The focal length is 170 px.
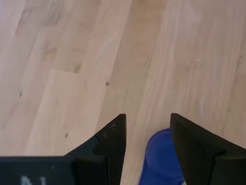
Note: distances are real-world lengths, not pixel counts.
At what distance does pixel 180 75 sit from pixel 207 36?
5.7 cm

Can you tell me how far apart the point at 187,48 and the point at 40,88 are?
20.4 centimetres

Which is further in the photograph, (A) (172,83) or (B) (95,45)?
(B) (95,45)

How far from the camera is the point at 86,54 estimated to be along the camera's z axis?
0.757 feet

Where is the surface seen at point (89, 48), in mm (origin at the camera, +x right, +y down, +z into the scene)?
(-46, -60, 232)

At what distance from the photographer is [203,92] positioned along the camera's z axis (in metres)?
0.177

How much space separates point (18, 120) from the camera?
24.2cm

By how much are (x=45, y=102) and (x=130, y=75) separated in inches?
4.89

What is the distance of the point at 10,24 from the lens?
287 millimetres

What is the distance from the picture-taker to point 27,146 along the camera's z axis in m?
0.228

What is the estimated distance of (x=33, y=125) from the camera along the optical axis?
23.2cm

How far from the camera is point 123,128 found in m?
0.089

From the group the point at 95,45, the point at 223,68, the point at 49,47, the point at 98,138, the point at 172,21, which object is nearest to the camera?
the point at 98,138

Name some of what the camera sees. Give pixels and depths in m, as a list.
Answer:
- navy cup (159,159): 0.162 m

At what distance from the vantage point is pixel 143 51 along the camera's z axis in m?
0.207

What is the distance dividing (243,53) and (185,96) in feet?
0.256

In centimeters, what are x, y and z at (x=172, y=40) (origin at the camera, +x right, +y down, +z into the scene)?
(6.0, -6.3, 19.9)
